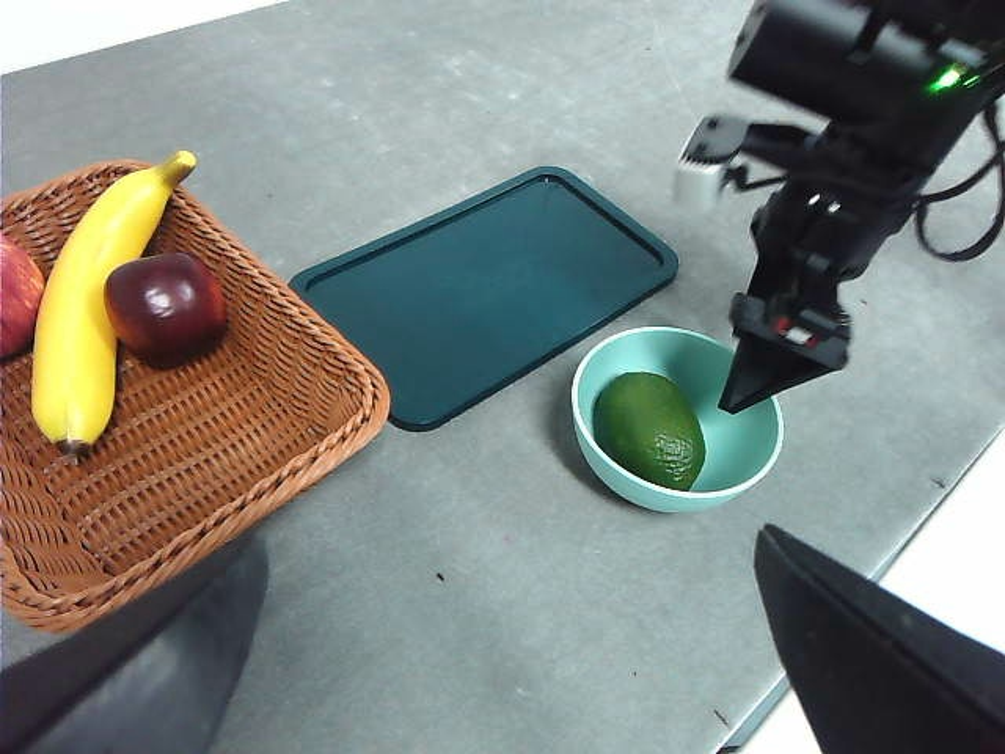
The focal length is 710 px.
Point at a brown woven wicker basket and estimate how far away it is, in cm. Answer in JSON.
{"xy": [211, 440], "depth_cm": 42.0}
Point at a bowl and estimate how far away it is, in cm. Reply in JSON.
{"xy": [741, 440], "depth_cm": 42.6}
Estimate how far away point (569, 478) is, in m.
0.43
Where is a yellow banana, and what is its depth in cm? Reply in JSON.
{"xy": [74, 336], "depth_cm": 40.6}
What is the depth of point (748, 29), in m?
0.32
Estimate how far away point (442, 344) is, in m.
0.49
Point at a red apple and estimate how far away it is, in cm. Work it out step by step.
Location: (165, 307)
Edges: (147, 258), (188, 360)
Apparent size = √((188 - 147)² + (360 - 258)²) = 110 px
Actual size ≈ 6.4 cm
Distance from the camera = focal length × actual size / apparent size = 710 × 6.4 / 110 = 41.3 cm
